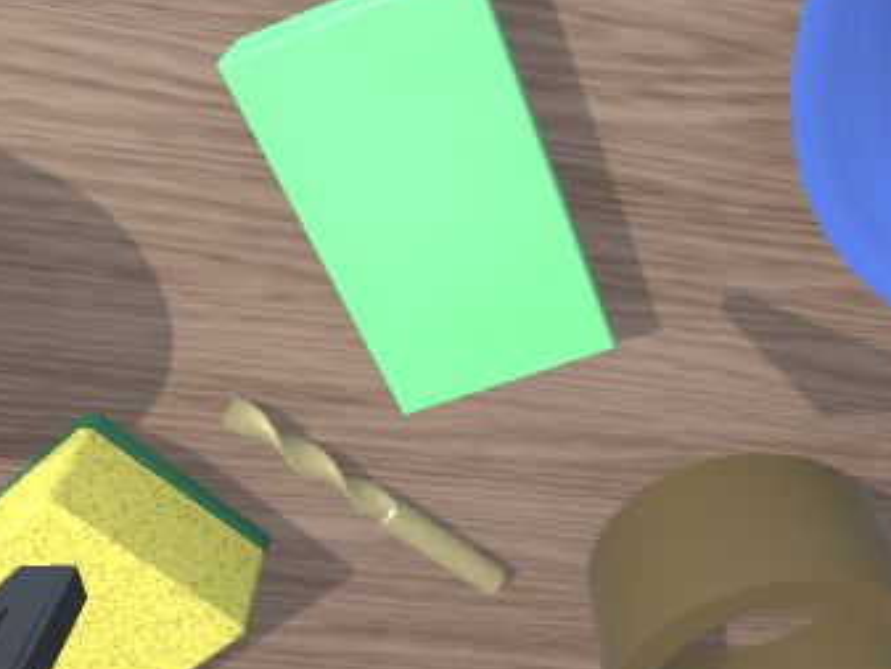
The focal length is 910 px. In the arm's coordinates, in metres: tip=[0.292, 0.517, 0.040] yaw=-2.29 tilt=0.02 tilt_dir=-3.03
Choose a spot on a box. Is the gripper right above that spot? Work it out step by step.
Box: at (424, 181)
Going straight down, the gripper lands at: (482, 141)
Gap right in the image ≈ -0.013 m
Gap up in the image ≈ -0.008 m
Image right, in the arm's axes = (cos(yaw), sin(yaw)) = (cos(-2.29), sin(-2.29)) = (-0.659, -0.752)
Image up, in the arm's axes = (-sin(yaw), cos(yaw)) = (0.752, -0.659)
Move = gap right × image right + gap up × image up = -0.013 × (-0.659, -0.752) + (-0.008) × (0.752, -0.659) = (0.003, 0.015) m
Goal = tip + move = (0.292, 0.517) + (0.003, 0.015) = (0.295, 0.532) m
Length of the move = √(0.003² + 0.015²) = 0.015 m
Lined up (within 0.02 m)? 0.015 < 0.02, so yes
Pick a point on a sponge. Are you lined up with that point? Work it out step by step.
Sponge: at (130, 559)
Going straight down, the gripper lands at: (482, 141)
Gap right in the image ≈ -0.091 m
Gap up in the image ≈ -0.102 m
Image right, in the arm's axes = (cos(yaw), sin(yaw)) = (cos(-2.29), sin(-2.29)) = (-0.659, -0.752)
Image up, in the arm's axes = (-sin(yaw), cos(yaw)) = (0.752, -0.659)
Move = gap right × image right + gap up × image up = -0.091 × (-0.659, -0.752) + (-0.102) × (0.752, -0.659) = (-0.017, 0.136) m
Goal = tip + move = (0.292, 0.517) + (-0.017, 0.136) = (0.275, 0.653) m
Length of the move = √((-0.017)² + 0.136²) = 0.137 m
Lined up (within 0.02 m)? 0.137 ≥ 0.02, so no
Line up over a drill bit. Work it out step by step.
Drill bit: at (368, 498)
Going straight down, the gripper lands at: (482, 141)
Gap right in the image ≈ -0.035 m
Gap up in the image ≈ -0.112 m
Image right, in the arm's axes = (cos(yaw), sin(yaw)) = (cos(-2.29), sin(-2.29)) = (-0.659, -0.752)
Image up, in the arm's axes = (-sin(yaw), cos(yaw)) = (0.752, -0.659)
Move = gap right × image right + gap up × image up = -0.035 × (-0.659, -0.752) + (-0.112) × (0.752, -0.659) = (-0.061, 0.100) m
Goal = tip + move = (0.292, 0.517) + (-0.061, 0.100) = (0.231, 0.617) m
Length of the move = √((-0.061)² + 0.100²) = 0.117 m
Already lined up (within 0.02 m)? 0.117 ≥ 0.02, so no
